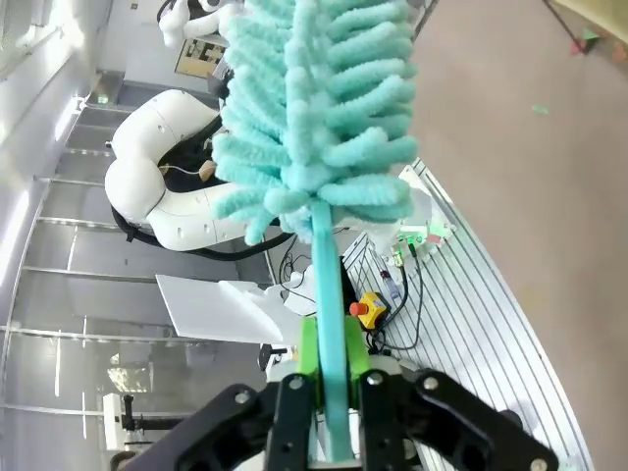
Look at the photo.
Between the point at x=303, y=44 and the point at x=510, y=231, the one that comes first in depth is the point at x=303, y=44.
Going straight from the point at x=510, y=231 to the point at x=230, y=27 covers 0.525 m.
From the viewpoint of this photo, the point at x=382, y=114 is 0.143 m away.
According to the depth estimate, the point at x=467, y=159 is 0.600 m from the camera.
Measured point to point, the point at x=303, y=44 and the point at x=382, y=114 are 0.045 m apart.
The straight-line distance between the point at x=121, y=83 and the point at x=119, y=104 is 0.628 m.
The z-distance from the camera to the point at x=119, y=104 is 4.452 m.
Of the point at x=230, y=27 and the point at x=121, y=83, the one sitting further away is the point at x=121, y=83.
